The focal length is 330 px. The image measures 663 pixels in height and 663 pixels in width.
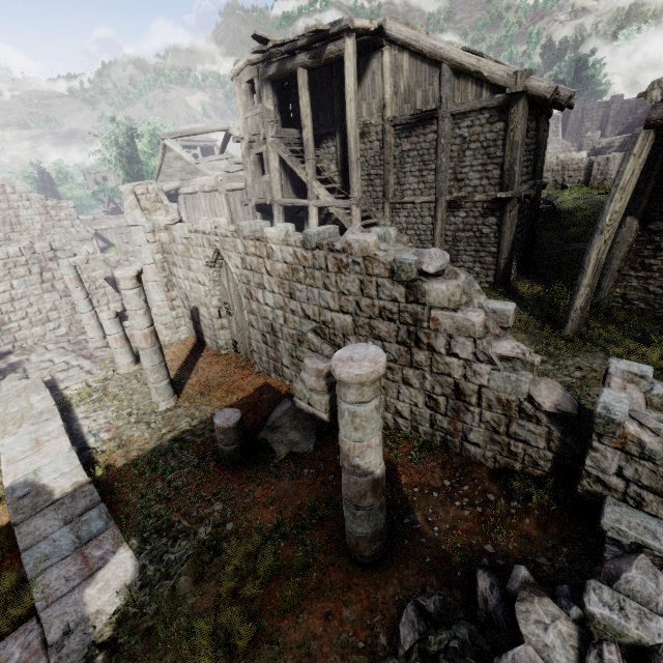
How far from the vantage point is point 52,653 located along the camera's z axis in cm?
434

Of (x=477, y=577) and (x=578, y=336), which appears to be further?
(x=578, y=336)

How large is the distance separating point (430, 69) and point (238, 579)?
15375 millimetres

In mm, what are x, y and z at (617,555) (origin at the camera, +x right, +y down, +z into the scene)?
(3154, 2470, 3650)

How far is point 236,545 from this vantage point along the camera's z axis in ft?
17.6

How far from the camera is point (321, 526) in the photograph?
17.7 feet

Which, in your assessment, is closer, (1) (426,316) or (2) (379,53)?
(1) (426,316)

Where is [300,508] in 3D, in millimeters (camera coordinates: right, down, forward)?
(-532, 3074, 5770)

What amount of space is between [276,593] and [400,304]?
4670mm

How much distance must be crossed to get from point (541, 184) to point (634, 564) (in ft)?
51.2

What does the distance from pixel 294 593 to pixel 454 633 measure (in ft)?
6.35

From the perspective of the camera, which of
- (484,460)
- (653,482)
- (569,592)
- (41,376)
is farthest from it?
(41,376)

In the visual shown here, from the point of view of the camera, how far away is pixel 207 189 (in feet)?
66.4

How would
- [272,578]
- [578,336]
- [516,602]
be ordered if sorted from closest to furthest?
[516,602] < [272,578] < [578,336]

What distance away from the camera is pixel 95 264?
1936 cm

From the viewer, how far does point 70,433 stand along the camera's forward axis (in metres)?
8.30

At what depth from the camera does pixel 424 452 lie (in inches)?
252

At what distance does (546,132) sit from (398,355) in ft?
45.7

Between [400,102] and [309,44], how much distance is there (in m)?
3.84

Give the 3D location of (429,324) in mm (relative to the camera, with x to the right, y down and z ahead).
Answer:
(1636, -113, 5539)

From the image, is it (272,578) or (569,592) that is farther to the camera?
(272,578)

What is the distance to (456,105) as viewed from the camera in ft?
37.7

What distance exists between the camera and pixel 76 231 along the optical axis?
20.0 m
